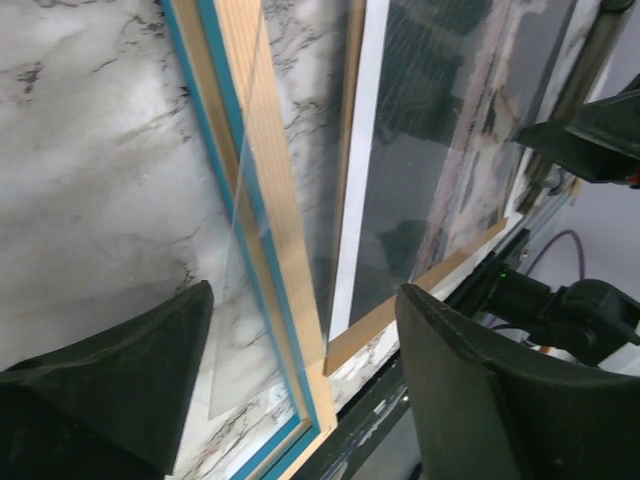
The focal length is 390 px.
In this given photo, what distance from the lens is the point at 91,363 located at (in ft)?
0.247

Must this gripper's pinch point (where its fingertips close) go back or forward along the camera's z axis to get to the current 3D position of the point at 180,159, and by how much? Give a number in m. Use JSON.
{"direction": "back", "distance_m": 0.018}

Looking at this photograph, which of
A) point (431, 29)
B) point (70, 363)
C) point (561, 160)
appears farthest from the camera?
point (561, 160)

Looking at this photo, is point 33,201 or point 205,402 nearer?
point 33,201

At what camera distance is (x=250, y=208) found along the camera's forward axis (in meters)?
0.146

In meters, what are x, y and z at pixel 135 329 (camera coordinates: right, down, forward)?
(-0.046, 0.021, 0.096)

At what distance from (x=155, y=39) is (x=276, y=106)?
39 mm

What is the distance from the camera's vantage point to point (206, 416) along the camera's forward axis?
197 millimetres

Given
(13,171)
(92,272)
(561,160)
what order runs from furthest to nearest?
(561,160), (92,272), (13,171)

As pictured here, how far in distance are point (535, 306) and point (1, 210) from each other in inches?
18.81

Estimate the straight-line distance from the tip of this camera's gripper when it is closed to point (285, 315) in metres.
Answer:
0.045

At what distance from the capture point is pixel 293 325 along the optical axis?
0.191m

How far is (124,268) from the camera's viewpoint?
13.2 cm

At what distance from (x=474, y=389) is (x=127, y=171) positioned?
0.112 meters

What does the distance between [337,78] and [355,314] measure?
130 mm

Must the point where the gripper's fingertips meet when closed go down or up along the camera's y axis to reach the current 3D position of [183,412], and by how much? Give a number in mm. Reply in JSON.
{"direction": "down", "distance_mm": 32}

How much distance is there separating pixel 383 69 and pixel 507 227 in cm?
34.4

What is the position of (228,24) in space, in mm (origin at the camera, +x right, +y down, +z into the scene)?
(-25, -59, 104)

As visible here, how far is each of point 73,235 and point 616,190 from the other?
2.429 feet

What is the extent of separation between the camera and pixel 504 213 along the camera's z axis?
412 mm

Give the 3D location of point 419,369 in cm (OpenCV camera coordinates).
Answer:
(2.9, 3.7, 11.7)

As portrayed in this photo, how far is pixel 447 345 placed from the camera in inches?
3.62

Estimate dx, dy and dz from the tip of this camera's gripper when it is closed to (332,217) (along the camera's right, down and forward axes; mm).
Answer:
(11, -33, 55)

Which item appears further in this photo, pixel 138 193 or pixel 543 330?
pixel 543 330

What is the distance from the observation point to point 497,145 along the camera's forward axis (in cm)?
31.8

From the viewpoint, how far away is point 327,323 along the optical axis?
8.26 inches
